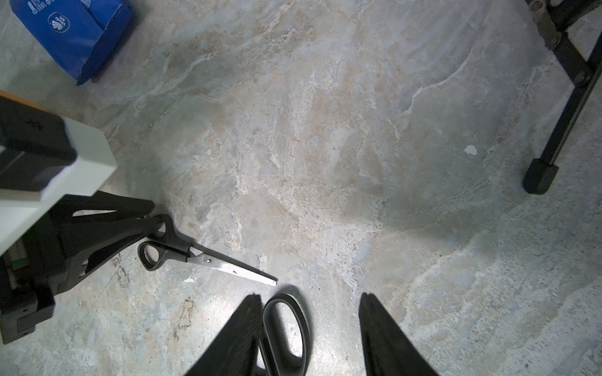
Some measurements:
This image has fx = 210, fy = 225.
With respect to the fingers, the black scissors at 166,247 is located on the left.
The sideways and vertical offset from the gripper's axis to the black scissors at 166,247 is 14 cm to the left and 6 cm down.
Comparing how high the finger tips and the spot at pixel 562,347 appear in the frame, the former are higher.
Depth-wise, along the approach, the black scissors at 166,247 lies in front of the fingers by 10 cm.
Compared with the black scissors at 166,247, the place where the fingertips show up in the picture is lower.
